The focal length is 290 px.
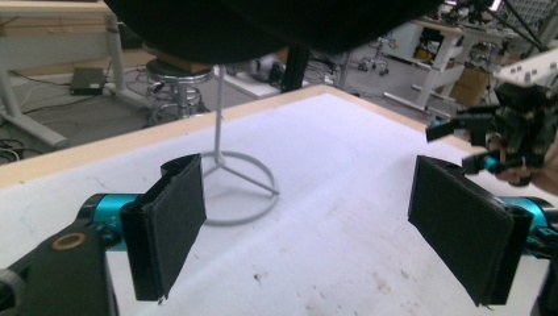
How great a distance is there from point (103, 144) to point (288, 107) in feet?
1.119

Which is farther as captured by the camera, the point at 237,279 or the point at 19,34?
the point at 19,34

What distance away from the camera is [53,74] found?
1.974m

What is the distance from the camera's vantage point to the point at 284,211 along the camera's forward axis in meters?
0.326

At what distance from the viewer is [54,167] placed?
0.329m

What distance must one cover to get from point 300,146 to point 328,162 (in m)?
0.054

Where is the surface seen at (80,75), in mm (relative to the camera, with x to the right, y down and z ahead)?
(-1344, -558, 1919)

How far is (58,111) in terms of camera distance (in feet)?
5.207

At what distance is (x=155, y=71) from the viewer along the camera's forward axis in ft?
4.194

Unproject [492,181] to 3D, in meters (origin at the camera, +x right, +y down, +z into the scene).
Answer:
(0.351, 0.038, 0.465)

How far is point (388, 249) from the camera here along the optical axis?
0.304 metres

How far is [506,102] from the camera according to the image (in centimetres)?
36.7

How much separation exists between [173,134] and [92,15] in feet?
3.551

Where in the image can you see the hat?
(263, 20)

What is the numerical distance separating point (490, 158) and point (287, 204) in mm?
242

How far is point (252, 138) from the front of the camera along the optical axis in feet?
1.491

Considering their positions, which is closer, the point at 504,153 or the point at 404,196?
the point at 504,153

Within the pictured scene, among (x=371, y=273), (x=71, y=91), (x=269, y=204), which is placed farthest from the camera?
(x=71, y=91)
